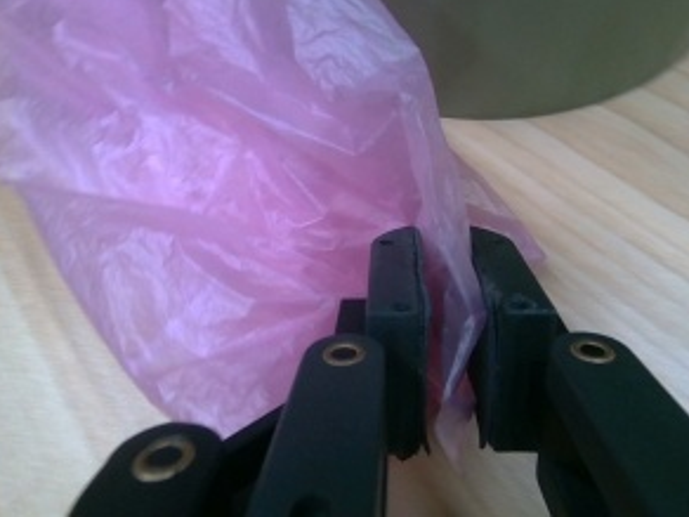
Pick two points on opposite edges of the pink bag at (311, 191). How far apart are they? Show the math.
Real span ≈ 12.0 cm
Edges: (20, 191), (489, 191)
Span in pixels = 489 - 20 = 469 px
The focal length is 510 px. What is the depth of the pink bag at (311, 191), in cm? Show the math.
Depth = focal length * real span / span in pixels = 510 * 12.0 / 469 = 13.0 cm
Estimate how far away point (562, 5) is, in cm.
11.2
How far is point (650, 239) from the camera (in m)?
0.12
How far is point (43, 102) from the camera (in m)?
0.15
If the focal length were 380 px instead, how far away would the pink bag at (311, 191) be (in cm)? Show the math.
Depth = focal length * real span / span in pixels = 380 * 12.0 / 469 = 9.7 cm
